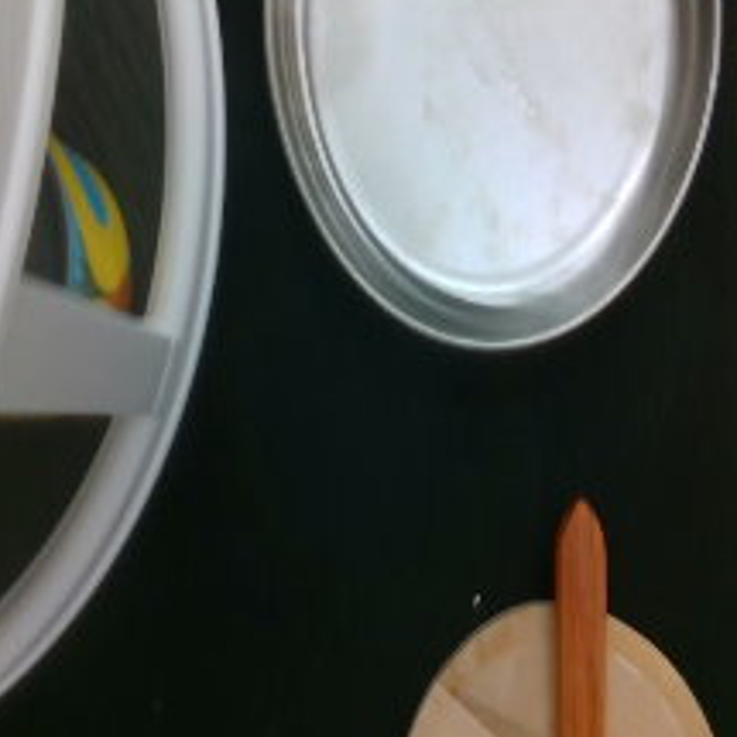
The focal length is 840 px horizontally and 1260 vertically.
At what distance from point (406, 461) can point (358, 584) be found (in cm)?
3.6

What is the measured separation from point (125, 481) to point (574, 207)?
0.176 m

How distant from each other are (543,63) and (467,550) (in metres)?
0.127

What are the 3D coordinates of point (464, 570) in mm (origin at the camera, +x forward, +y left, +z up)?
(317, -36, -51)

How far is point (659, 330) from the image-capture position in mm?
319

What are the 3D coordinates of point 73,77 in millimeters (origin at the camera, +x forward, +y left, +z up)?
(311, 108, 71)

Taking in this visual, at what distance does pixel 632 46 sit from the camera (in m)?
0.322

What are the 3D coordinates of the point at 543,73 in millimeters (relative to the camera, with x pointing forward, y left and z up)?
(322, -67, 75)

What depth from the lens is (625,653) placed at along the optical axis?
314mm

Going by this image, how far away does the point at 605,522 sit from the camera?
0.317 m

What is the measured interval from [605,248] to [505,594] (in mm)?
95

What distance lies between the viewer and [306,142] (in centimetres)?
31.7

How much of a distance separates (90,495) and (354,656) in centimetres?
10.4

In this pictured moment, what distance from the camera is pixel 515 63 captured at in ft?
1.058

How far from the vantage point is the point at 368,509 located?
31.8cm

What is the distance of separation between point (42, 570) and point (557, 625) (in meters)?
0.180

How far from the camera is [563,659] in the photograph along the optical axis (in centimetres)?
30.8

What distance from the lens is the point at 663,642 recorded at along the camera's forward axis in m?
0.316
